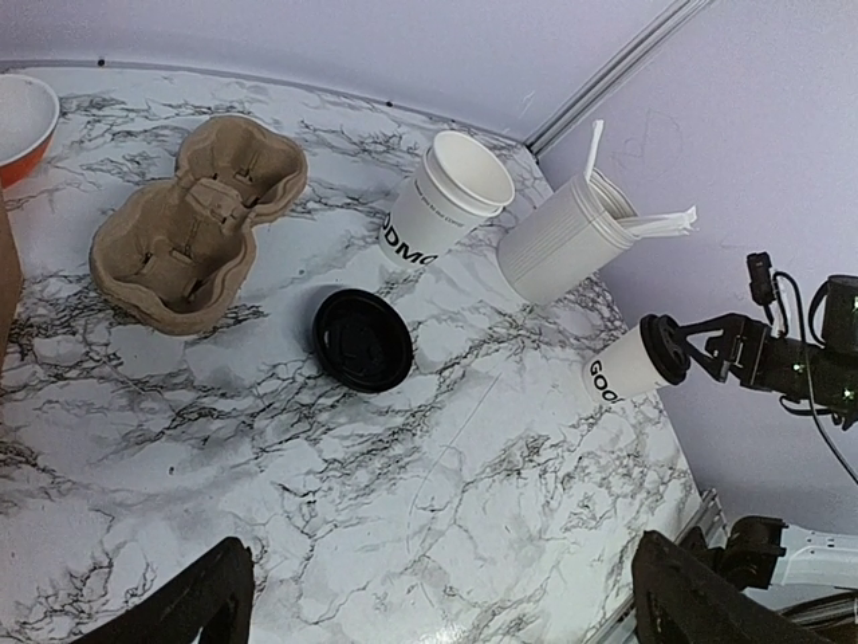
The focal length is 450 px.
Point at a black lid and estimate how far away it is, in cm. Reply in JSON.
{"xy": [362, 341], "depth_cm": 38.2}
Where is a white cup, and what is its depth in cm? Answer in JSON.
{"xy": [460, 187], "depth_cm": 35.3}
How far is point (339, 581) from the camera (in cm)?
27.6
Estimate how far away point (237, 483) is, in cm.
27.1
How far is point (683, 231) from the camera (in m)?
0.423
